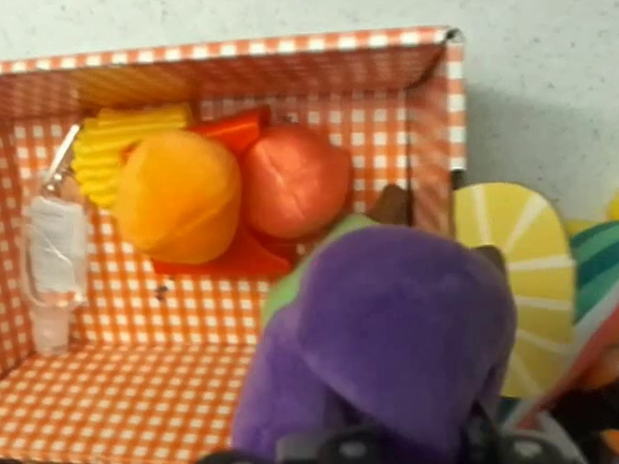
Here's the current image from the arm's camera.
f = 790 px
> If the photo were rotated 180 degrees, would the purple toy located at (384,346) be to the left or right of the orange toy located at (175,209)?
left
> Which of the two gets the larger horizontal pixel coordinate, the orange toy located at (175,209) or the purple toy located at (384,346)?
the purple toy
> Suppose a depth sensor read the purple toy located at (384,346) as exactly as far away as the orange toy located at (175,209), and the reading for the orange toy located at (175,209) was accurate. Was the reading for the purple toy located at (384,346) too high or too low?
too high
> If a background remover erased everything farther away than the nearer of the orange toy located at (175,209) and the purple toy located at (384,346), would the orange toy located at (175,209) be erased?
yes
